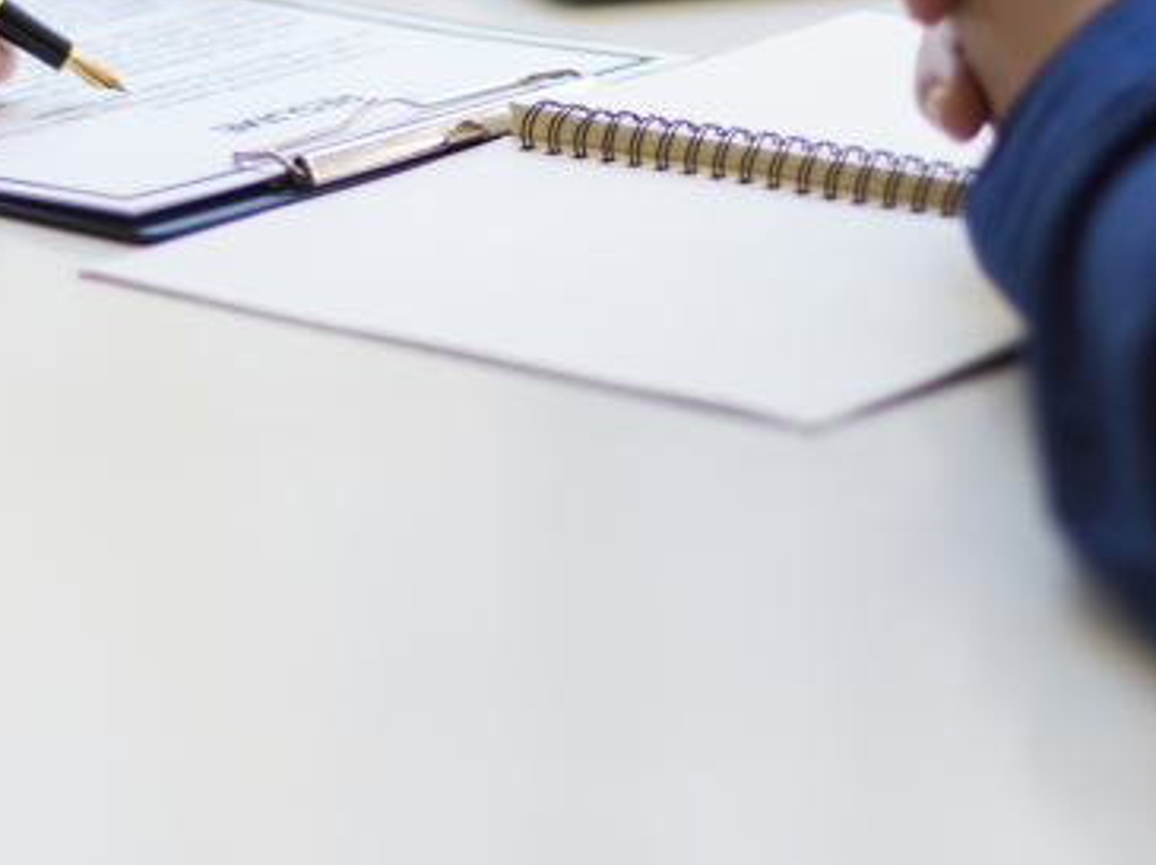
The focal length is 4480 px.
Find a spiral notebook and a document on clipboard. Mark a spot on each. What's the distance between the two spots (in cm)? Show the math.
Spiral notebook: pixel (660, 236), depth ≈ 91.6 cm
Document on clipboard: pixel (182, 102), depth ≈ 99.9 cm
Difference across the image ≈ 10.7 cm
Depth difference = 99.9 - 91.6 = 8.3 cm
Distance = √(difference across the image² + depth difference²) = √(10.7² + 8.3²) = 13.5 cm
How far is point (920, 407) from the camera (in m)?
0.838
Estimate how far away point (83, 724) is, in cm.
73.4
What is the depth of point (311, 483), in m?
0.811
